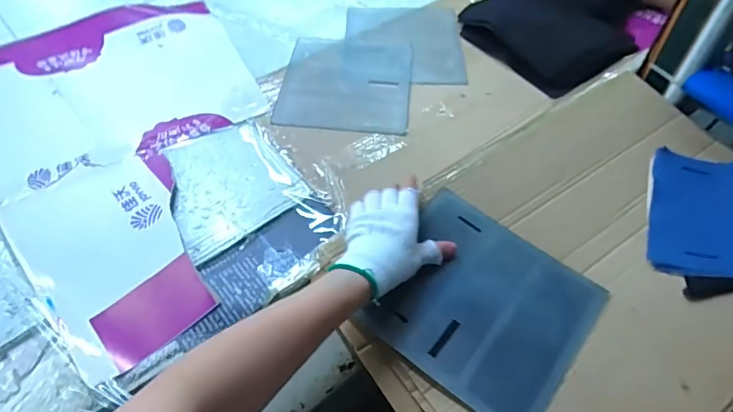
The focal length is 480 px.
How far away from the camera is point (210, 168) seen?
648 millimetres

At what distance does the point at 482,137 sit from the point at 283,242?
314 millimetres

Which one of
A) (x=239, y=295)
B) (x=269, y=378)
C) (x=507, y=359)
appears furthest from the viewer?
(x=239, y=295)

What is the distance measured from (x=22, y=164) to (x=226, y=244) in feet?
1.045

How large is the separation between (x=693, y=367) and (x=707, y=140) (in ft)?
1.158

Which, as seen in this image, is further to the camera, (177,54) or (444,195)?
(177,54)

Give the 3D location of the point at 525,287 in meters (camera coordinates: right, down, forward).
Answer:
(0.172, 0.088, 0.520)

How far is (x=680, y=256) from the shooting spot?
53.0 centimetres

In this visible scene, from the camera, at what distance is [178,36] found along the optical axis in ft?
2.686

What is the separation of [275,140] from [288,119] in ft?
0.143

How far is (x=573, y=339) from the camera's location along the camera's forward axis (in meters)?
0.482

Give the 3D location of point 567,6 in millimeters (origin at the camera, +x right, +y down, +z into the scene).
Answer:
(349, -346, 833)

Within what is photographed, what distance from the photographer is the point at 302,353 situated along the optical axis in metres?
0.408

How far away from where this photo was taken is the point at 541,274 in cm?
52.9

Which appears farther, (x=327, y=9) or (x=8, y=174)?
(x=327, y=9)

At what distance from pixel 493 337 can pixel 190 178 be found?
16.71 inches

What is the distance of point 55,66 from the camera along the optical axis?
2.575ft

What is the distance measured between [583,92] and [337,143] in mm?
366

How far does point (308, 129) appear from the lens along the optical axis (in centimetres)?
68.0

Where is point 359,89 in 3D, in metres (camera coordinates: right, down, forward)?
(-0.010, -0.177, 0.729)

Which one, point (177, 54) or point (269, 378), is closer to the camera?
point (269, 378)

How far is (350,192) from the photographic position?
24.22 inches

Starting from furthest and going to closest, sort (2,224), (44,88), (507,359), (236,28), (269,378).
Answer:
(236,28)
(44,88)
(2,224)
(507,359)
(269,378)
